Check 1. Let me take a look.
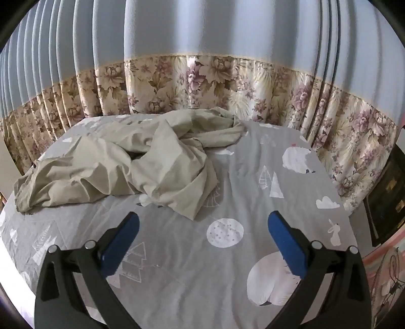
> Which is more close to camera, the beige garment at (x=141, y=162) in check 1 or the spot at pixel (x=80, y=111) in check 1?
The beige garment at (x=141, y=162) in check 1.
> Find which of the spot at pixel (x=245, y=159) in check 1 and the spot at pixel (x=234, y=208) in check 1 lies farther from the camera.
The spot at pixel (x=245, y=159) in check 1.
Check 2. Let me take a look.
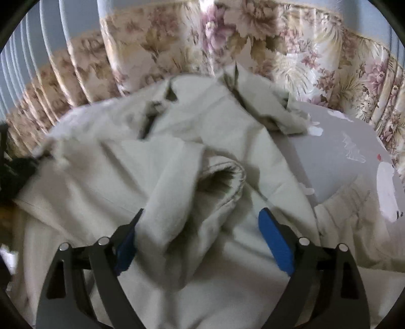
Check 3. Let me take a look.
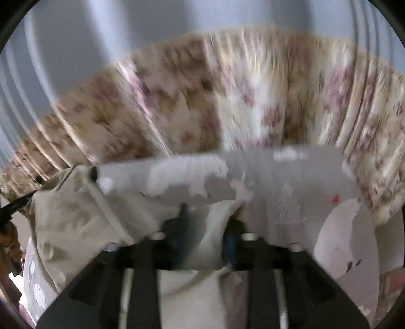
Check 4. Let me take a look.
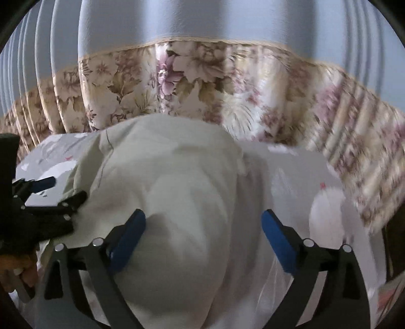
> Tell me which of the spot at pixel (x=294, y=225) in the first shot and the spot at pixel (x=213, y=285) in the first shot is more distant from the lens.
The spot at pixel (x=294, y=225) in the first shot.
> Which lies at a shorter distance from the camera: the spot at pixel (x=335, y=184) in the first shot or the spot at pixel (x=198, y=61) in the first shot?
The spot at pixel (x=198, y=61) in the first shot.
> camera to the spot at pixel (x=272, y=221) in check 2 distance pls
0.086 metres.
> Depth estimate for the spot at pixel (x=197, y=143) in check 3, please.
0.445 metres.
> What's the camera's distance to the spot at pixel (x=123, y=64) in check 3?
0.243 metres.
